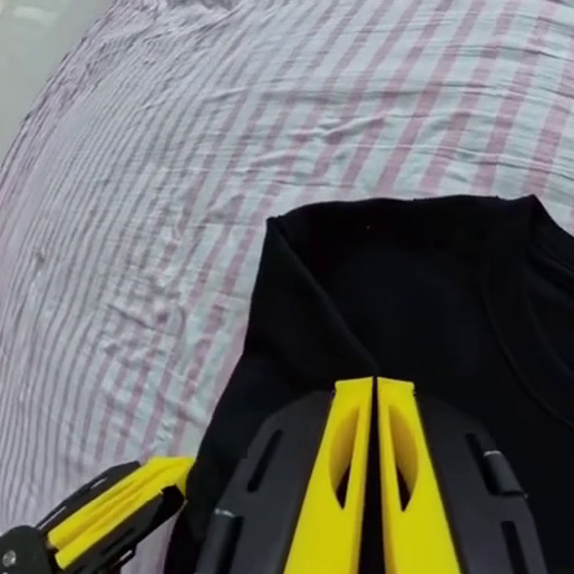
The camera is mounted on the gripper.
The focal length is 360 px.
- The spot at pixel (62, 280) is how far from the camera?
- Approx. 21.2 inches.
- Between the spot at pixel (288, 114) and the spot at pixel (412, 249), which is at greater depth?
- The spot at pixel (288, 114).
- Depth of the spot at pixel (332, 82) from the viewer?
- Approx. 14.3 inches.
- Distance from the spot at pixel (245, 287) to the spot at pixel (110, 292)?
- Approx. 8.9 inches.
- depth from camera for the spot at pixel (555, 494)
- Approx. 5.5 inches.
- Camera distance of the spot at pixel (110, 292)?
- Approx. 17.8 inches.
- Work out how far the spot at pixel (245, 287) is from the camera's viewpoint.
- Approx. 12.9 inches.
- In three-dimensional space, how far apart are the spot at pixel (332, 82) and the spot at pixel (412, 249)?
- Approx. 9.1 inches.
